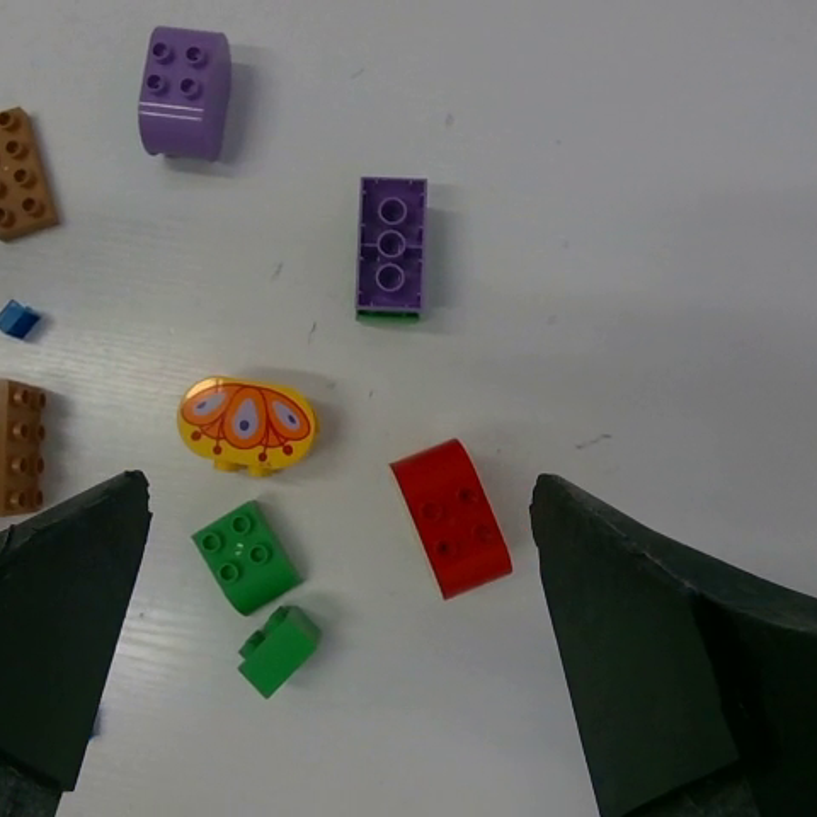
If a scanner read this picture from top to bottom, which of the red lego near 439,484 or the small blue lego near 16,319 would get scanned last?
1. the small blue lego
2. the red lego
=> 2
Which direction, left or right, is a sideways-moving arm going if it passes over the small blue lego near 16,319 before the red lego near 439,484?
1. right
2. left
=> 1
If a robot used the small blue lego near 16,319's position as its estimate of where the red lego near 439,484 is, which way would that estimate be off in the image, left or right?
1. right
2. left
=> 2
